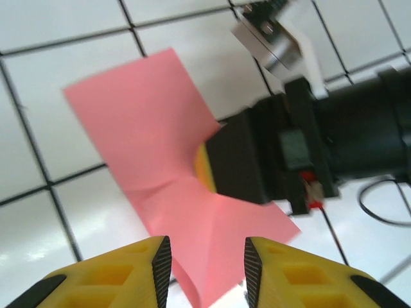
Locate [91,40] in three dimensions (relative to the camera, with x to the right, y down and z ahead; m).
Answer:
(-0.090, -0.092, 0.201)

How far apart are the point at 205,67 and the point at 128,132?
0.292ft

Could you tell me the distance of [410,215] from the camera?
10.44 inches

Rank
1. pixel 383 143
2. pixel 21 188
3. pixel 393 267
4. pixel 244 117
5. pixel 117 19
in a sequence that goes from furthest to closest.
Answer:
1. pixel 393 267
2. pixel 117 19
3. pixel 21 188
4. pixel 244 117
5. pixel 383 143

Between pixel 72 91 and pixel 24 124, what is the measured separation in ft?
0.132

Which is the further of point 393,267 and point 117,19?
point 393,267

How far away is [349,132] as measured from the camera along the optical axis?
12.6 centimetres

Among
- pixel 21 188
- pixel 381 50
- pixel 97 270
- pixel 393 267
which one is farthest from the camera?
pixel 381 50

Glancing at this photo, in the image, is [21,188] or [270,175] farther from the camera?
[21,188]

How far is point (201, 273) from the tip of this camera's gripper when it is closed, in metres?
0.117

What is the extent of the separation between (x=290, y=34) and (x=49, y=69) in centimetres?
17.1

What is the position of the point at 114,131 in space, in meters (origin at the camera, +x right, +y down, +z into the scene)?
(-0.069, -0.019, 0.195)

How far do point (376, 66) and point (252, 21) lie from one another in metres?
0.217

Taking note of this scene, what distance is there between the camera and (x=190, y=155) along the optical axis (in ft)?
0.684

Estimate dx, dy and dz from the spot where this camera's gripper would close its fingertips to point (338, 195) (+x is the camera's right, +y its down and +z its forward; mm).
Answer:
(64, -14, 30)

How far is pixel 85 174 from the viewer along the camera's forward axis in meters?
0.184

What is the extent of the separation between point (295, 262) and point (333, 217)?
19.6 centimetres

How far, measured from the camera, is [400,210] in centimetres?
26.3

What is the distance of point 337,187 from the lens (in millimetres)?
130

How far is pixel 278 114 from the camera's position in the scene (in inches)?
5.67

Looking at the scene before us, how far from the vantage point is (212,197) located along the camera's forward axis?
0.682 feet

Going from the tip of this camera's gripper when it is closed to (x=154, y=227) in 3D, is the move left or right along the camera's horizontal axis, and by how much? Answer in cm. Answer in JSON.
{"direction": "left", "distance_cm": 3.9}

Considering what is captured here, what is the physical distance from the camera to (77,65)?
195 mm

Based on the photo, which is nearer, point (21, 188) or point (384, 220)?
point (21, 188)

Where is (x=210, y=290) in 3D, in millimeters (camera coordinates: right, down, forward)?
(5, 105, 195)

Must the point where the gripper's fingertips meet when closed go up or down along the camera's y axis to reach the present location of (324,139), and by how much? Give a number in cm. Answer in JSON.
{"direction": "up", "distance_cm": 4.3}

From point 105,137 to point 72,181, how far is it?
4.0 centimetres
